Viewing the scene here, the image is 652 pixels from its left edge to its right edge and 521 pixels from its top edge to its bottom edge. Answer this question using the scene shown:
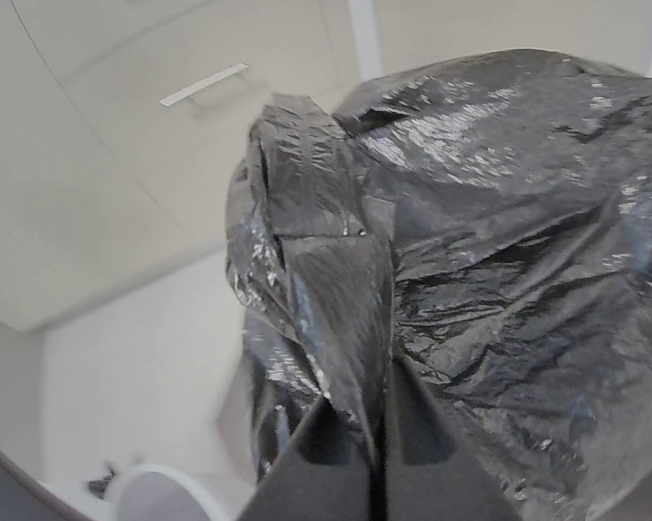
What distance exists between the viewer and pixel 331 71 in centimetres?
45.4

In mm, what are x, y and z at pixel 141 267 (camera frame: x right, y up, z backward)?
(-469, -34, -712)

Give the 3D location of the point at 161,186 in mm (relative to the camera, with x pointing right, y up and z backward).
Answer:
(-334, 133, -551)

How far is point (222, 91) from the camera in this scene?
0.435 meters

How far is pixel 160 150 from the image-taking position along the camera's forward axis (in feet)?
1.598

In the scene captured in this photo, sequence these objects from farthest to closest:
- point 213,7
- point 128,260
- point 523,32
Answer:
point 128,260 → point 523,32 → point 213,7

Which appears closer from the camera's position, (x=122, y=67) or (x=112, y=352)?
(x=122, y=67)

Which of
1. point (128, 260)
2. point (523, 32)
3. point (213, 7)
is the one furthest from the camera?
point (128, 260)

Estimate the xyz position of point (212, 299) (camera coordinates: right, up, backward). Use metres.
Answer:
(-0.288, -0.103, -0.751)

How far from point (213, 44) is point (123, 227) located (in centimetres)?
43.7

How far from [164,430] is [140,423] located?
0.080 m

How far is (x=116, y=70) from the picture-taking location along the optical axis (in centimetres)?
35.2

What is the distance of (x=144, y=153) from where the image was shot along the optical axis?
1.585 ft

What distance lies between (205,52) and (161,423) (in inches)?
29.70

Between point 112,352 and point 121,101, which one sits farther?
point 112,352

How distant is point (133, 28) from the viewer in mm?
312

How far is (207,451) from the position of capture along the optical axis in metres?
0.570

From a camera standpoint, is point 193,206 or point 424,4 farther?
point 193,206

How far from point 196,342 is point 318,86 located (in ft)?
2.068

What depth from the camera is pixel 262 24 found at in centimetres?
36.2

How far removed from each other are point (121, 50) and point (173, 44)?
0.082m

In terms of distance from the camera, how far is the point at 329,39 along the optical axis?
40.6 centimetres

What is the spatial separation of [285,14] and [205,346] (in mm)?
699
